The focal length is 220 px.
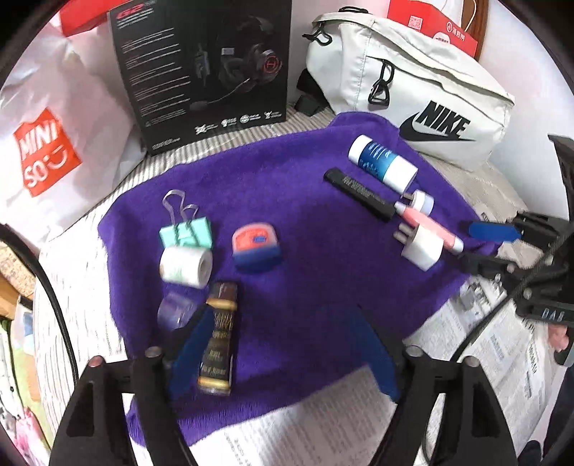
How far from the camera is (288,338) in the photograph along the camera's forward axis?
0.145m

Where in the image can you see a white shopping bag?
(46,143)

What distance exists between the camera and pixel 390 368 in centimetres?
6.3

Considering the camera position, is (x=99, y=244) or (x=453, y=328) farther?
(x=99, y=244)

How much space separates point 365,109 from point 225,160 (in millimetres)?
198

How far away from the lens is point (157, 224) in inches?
7.15

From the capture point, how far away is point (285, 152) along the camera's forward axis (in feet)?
0.711

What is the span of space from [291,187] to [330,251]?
0.079 m

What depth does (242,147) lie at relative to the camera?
200 millimetres

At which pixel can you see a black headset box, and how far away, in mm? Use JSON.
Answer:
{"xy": [204, 68], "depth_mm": 183}

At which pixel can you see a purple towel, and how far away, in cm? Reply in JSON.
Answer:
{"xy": [305, 222], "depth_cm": 19.3}

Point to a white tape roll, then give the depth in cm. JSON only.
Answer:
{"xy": [184, 267], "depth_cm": 14.1}

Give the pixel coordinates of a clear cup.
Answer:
(176, 311)

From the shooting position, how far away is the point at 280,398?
122 mm

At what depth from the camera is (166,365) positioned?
6.2 centimetres

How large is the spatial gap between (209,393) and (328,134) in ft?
0.887

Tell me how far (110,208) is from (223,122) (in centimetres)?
18.9

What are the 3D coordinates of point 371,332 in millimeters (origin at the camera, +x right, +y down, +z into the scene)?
(37, 35, 83)

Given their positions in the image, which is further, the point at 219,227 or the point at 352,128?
the point at 352,128

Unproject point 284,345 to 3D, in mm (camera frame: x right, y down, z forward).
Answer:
(1, 66, 142)

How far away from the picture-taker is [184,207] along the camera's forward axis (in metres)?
0.196

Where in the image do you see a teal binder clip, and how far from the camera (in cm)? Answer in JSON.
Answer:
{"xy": [186, 232], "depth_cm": 16.6}

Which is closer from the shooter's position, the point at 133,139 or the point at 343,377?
the point at 343,377
